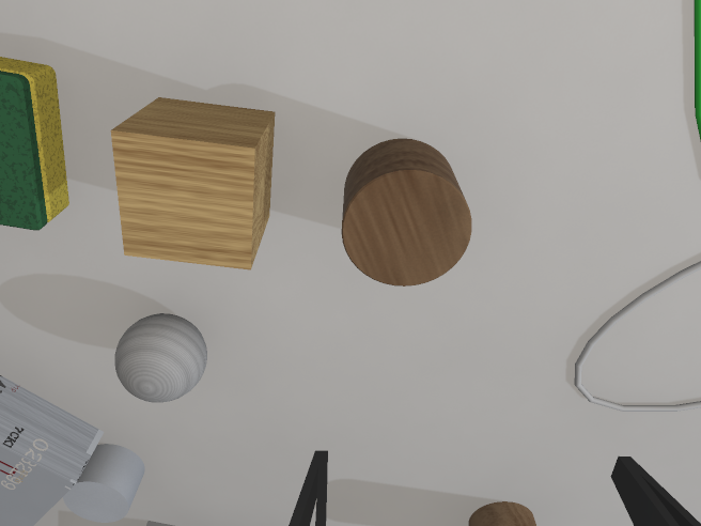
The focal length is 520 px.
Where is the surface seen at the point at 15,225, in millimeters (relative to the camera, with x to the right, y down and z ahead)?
(-128, -15, 196)

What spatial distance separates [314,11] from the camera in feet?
0.59

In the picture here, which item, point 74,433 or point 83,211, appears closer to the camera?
point 83,211

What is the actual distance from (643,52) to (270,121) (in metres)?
0.14

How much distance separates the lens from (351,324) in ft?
0.82

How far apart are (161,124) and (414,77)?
91 millimetres

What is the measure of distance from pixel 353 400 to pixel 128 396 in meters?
0.12

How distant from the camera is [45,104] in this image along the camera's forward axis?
186mm

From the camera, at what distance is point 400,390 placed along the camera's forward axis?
270 millimetres

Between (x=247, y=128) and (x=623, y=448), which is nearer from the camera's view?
(x=247, y=128)

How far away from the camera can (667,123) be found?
19.9cm

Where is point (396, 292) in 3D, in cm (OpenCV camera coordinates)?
(2.1, 1.4, 23.9)

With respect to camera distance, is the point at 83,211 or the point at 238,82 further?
the point at 83,211

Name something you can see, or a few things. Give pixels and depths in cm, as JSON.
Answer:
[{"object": "cylinder", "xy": [404, 214], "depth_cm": 18.0}, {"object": "cube", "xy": [195, 182], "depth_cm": 16.6}, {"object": "ball", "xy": [160, 357], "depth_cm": 21.6}]

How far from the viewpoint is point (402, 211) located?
179 mm

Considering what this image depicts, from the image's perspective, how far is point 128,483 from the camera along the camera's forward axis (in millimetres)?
285

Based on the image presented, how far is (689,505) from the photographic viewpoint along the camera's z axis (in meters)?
0.31

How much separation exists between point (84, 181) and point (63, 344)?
9.3 cm
